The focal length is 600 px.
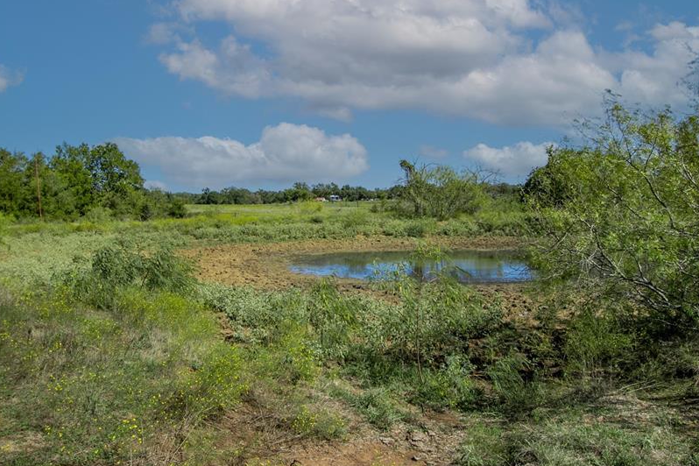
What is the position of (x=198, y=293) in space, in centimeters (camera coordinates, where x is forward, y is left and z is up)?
(1310, 331, -133)

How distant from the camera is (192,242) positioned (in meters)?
35.4

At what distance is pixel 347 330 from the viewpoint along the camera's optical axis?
1010 cm

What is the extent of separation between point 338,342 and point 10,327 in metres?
4.82

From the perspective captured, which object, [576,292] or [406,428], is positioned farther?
[576,292]

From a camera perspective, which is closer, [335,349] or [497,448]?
[497,448]

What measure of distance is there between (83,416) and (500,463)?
4.19 m

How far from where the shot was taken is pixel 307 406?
23.4ft

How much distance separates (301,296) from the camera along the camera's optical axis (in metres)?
12.2

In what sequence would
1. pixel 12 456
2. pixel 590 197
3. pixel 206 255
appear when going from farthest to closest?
pixel 206 255, pixel 590 197, pixel 12 456

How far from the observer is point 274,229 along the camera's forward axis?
3839 centimetres

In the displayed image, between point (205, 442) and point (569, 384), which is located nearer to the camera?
point (205, 442)

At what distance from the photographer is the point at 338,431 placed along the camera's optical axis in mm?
6637

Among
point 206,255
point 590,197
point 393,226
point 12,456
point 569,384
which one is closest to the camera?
point 12,456

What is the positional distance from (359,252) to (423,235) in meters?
6.81

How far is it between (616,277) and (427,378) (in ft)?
9.76

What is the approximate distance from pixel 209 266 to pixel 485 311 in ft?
45.7

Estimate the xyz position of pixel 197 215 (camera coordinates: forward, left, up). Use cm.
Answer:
(5352, 1357, 159)

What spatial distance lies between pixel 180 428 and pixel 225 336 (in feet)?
14.4

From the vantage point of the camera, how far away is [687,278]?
8165 millimetres

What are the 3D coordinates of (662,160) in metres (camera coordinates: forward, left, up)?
(8.48, -4.38, 1.01)

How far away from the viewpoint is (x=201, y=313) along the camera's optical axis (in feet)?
35.3

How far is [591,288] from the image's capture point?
28.8 feet
